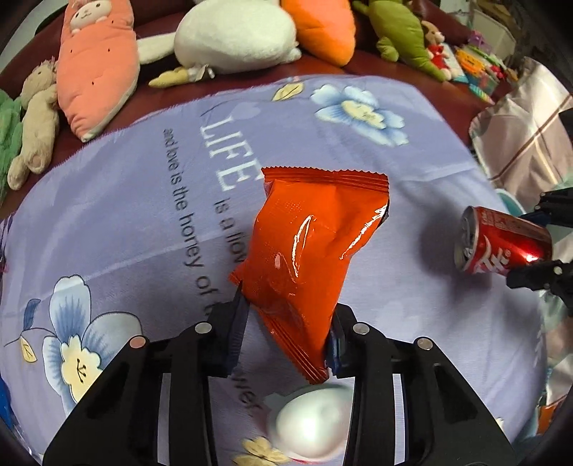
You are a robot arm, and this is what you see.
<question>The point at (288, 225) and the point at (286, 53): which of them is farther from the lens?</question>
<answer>point at (286, 53)</answer>
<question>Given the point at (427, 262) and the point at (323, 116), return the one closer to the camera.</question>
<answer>point at (427, 262)</answer>
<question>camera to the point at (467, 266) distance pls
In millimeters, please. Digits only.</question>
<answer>124</answer>
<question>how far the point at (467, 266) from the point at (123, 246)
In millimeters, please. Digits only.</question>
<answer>280</answer>
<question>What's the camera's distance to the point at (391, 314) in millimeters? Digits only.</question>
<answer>139</answer>
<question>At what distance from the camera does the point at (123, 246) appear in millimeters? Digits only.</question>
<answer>151</answer>
